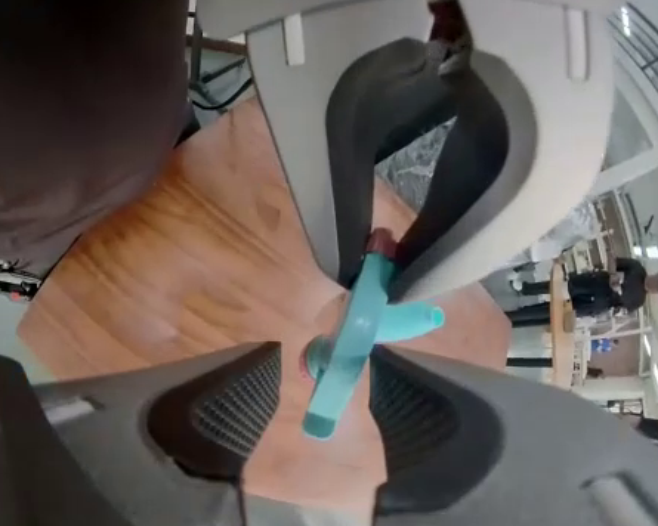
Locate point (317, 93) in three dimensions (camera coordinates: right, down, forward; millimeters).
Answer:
(-4, -52, 57)

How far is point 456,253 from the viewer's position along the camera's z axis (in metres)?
0.07

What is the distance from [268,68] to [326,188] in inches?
1.73

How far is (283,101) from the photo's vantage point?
0.194 ft

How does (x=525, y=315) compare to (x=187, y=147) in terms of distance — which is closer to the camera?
(x=187, y=147)

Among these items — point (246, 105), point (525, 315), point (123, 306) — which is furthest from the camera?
point (525, 315)

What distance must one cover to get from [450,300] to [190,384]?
0.54 metres

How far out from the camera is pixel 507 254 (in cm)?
6.4

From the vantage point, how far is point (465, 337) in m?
0.49

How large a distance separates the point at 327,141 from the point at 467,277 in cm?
6.9

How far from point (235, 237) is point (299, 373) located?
20.6 cm

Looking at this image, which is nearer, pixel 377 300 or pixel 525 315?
pixel 377 300

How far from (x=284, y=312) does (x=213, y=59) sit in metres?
1.57

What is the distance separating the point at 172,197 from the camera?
248 millimetres

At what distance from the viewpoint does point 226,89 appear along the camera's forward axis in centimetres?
99.1

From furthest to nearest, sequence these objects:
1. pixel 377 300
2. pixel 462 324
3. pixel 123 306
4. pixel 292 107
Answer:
pixel 462 324 → pixel 123 306 → pixel 377 300 → pixel 292 107

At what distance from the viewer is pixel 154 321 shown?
0.741 ft

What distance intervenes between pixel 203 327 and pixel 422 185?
0.70m

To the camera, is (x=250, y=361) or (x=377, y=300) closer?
(x=250, y=361)

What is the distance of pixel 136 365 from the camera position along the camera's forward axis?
8.20 inches

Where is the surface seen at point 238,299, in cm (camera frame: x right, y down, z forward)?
(-11.6, 4.9, 27.8)

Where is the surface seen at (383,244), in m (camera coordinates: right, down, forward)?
(0.025, -0.008, 0.101)

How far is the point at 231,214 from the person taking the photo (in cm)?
28.4
